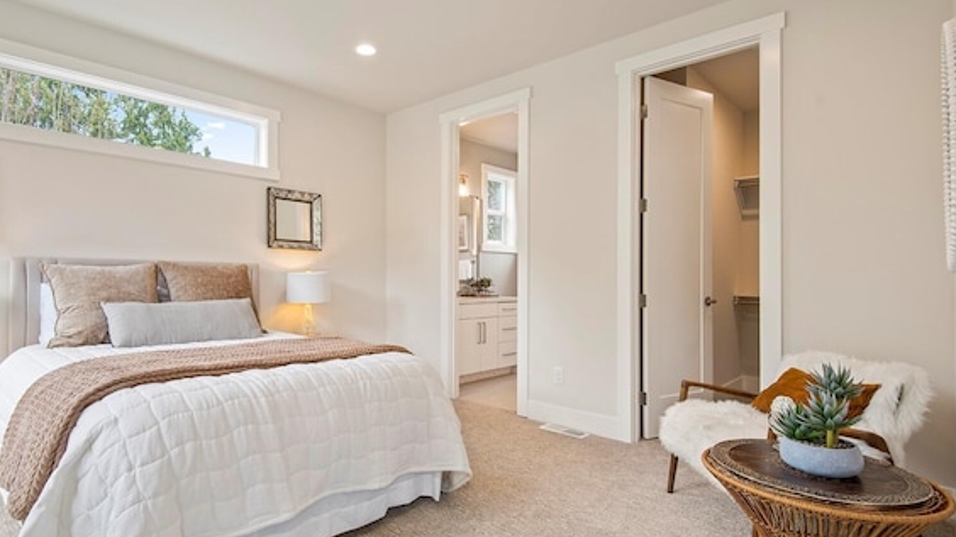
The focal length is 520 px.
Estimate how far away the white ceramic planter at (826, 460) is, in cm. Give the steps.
Endpoints: (779, 455), (864, 462)
True size ≈ 24.7 cm
Size in the image = sqrt((864 - 779)^2 + (462 - 455)^2) = 85 px
Distance = focal length * true size / size in the image = 520 * 24.7 / 85 = 151.1 cm
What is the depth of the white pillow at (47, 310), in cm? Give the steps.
Endpoints: (47, 282), (45, 346)
True size ≈ 37.5 cm
Size in the image = sqrt((47 - 45)^2 + (346 - 282)^2) = 64 px
Distance = focal length * true size / size in the image = 520 * 37.5 / 64 = 304.7 cm
